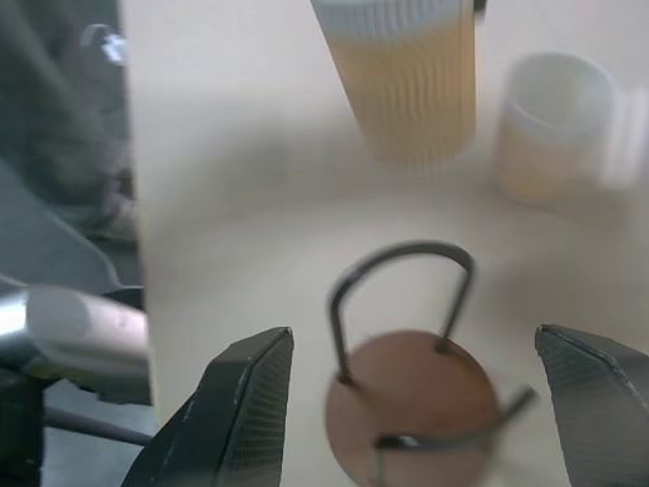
1. Suppose a fan blew on the cup from the side that faces the centre of the picture. Which way would it get pushed, left or right?
right
2. From the camera's view, which side of the brown disc faces away from the cup, left or right, so a sideways reach there won't hit the cup?
left
3. If y counts upward from the bottom of the image, does max(y of the brown disc, y of the cup) equal the y of the brown disc?
no
